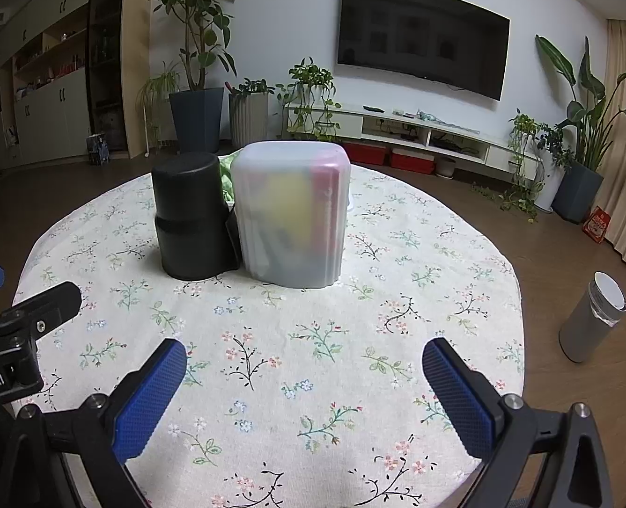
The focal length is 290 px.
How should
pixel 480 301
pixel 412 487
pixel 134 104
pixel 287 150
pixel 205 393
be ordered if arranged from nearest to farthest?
pixel 412 487
pixel 205 393
pixel 287 150
pixel 480 301
pixel 134 104

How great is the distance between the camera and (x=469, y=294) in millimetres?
287

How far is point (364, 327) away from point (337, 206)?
4.27 inches

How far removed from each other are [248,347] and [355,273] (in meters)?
0.140

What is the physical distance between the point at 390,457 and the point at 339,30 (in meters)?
2.282

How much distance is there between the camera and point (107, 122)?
1.870 meters

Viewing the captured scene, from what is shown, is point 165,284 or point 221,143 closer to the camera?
point 165,284

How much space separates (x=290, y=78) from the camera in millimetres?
1798

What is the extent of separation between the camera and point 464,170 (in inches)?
76.39

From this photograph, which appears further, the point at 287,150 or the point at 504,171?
the point at 504,171

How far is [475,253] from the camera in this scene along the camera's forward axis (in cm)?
35.7

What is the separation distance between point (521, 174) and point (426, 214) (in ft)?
6.548

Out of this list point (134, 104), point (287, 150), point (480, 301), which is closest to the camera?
point (287, 150)

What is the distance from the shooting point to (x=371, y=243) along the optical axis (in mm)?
356

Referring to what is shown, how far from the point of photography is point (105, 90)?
1698mm

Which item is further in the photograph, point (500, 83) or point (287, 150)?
point (500, 83)

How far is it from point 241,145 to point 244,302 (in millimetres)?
1871

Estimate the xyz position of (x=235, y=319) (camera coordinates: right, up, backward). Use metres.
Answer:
(-0.067, -0.057, -0.240)

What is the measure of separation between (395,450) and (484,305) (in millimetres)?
194

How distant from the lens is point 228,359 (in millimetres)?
206

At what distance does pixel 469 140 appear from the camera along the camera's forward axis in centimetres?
182.3

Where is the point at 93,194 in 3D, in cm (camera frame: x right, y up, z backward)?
(-145.2, 40.7, -147.3)

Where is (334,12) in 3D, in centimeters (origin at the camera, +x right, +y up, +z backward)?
(17.3, 177.2, -155.1)
